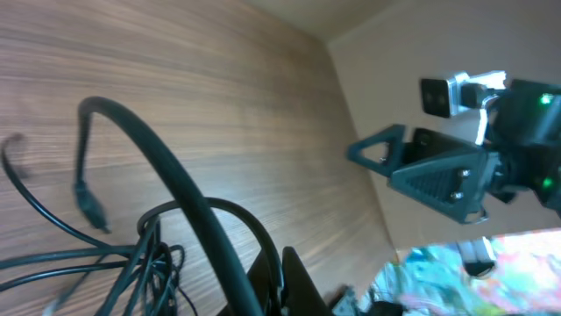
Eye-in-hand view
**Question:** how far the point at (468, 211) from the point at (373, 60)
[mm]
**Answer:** 819

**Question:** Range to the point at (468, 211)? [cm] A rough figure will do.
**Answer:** 25

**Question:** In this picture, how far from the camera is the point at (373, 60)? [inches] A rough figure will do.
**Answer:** 38

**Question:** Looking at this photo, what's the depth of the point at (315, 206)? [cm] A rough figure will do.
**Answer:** 67

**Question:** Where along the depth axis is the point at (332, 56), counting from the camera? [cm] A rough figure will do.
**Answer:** 104

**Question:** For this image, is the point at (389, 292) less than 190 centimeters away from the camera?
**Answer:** No.

